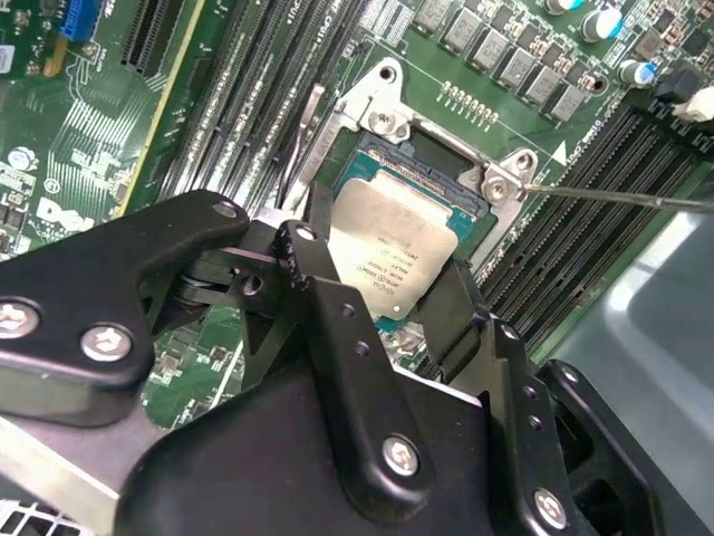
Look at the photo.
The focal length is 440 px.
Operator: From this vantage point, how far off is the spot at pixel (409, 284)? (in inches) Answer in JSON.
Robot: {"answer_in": 5.9}
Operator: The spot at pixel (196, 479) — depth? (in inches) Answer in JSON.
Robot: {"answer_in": 2.1}
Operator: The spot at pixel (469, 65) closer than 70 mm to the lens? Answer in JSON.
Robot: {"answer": false}
